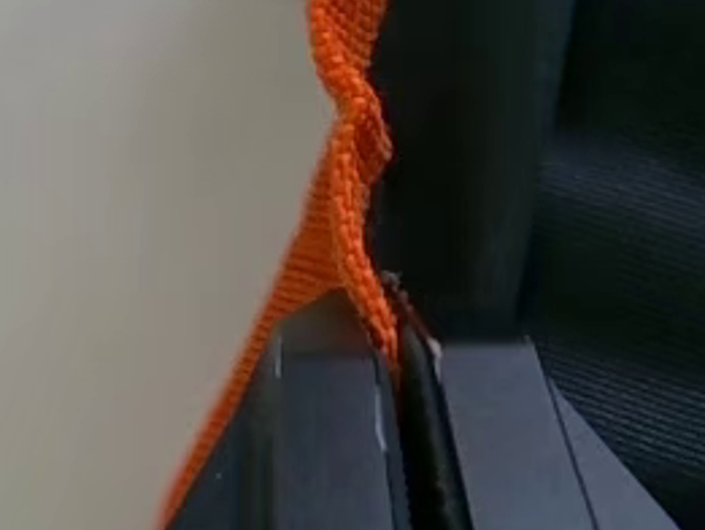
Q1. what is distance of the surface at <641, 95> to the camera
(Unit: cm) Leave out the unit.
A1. 12.0

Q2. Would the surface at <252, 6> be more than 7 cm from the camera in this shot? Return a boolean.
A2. True

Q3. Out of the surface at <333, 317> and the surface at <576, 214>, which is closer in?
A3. surface at <333, 317>

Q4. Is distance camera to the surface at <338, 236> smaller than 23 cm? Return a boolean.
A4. True

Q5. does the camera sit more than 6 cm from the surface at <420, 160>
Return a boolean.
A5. True

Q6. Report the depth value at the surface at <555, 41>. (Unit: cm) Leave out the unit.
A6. 11.9

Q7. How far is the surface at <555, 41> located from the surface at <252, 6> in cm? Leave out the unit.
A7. 3.9

